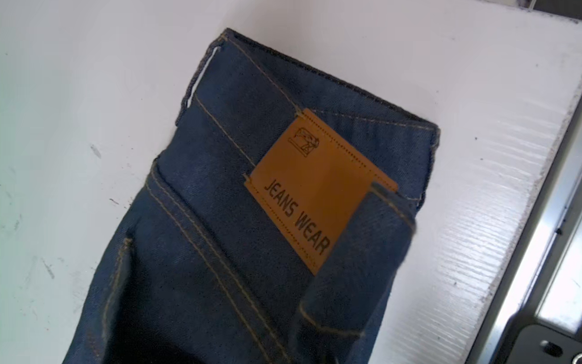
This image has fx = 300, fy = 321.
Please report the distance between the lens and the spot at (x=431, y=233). Roughly 17.9 centimetres.
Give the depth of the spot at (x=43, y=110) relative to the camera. Around 28.7 centimetres.
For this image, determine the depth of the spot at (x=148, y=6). Roughly 25.0 centimetres.
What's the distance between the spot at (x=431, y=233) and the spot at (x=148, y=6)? roughly 26.0 centimetres
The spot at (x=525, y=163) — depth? The depth is 16.3 centimetres.
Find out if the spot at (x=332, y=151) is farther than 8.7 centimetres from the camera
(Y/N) Y
